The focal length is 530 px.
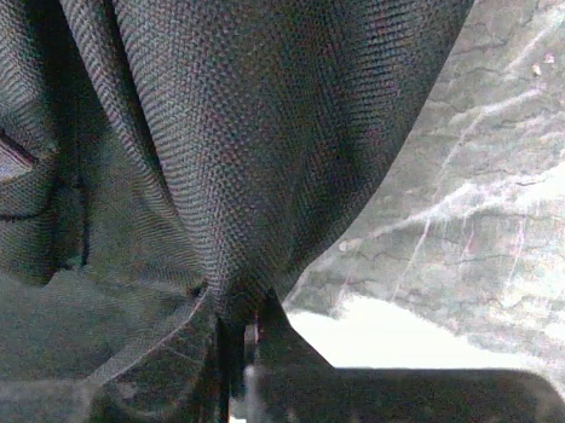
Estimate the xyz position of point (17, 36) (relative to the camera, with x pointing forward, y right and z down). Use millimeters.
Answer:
(112, -57, -38)

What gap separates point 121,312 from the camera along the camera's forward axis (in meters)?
0.194

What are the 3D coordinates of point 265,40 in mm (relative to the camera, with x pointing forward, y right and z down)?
(89, -3, -29)

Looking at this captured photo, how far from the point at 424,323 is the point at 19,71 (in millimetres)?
117

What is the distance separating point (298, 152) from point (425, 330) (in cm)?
6.5

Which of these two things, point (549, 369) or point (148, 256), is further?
point (148, 256)

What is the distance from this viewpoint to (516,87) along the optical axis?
0.352ft

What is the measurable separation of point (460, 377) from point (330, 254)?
0.118 metres

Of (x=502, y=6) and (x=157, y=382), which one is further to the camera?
(x=502, y=6)

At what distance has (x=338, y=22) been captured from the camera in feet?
0.312

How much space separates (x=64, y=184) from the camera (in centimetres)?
15.9

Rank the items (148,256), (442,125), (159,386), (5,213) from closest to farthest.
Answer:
(159,386), (442,125), (5,213), (148,256)

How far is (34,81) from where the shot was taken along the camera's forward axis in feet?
0.393

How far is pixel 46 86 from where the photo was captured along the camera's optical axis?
122mm

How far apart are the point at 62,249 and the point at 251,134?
11.5cm

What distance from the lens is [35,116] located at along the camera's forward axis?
128 mm

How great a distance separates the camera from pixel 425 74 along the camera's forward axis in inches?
4.01

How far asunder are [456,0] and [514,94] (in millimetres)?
26

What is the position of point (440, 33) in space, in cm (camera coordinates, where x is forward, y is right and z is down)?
(9.7, 2.9, -3.2)

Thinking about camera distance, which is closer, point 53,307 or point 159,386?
point 159,386

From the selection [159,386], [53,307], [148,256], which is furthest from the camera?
[53,307]

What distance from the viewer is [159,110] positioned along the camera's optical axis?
0.318 ft
